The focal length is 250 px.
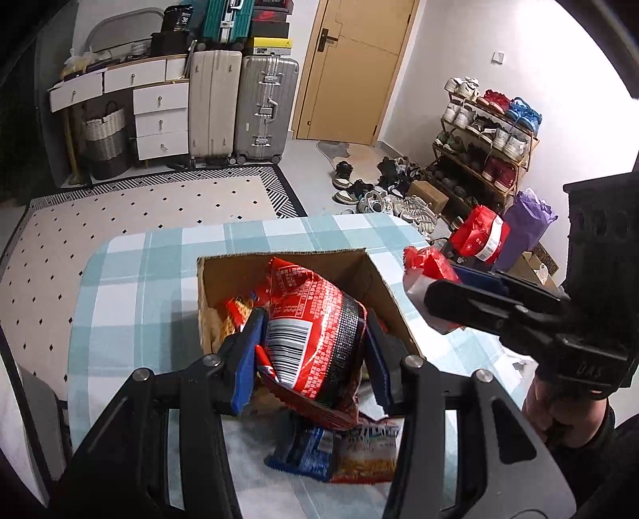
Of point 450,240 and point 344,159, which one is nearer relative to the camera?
point 450,240

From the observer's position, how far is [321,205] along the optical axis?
181.4 cm

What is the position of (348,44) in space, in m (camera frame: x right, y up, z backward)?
(0.353, 2.014, -1.766)

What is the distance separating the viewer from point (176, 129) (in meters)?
1.462

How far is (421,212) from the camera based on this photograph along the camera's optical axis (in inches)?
67.34

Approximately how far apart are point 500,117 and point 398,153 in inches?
54.47

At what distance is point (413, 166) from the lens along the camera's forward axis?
215.5 cm

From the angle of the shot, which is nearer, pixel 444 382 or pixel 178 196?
pixel 444 382

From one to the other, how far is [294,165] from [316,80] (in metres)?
0.936

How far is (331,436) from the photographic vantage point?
9.12 inches

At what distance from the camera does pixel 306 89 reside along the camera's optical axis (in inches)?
81.19

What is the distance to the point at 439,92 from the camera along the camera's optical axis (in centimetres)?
178.6

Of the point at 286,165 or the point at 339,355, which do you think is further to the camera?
the point at 286,165

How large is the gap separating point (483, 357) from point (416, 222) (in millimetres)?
1415

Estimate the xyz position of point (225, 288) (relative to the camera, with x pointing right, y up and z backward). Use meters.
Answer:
(-0.122, -0.054, -0.326)

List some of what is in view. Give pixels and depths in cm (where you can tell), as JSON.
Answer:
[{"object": "wooden door", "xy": [352, 67], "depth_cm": 197.4}, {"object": "silver suitcase", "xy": [265, 107], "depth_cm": 164.9}, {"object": "woven basket", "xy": [104, 133]}, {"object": "shoe rack", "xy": [485, 139], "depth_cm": 131.4}, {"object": "dotted rug", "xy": [132, 215], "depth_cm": 120.1}, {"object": "teal suitcase", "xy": [225, 17]}]

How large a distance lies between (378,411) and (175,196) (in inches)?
63.66

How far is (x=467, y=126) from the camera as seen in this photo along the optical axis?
141.0cm
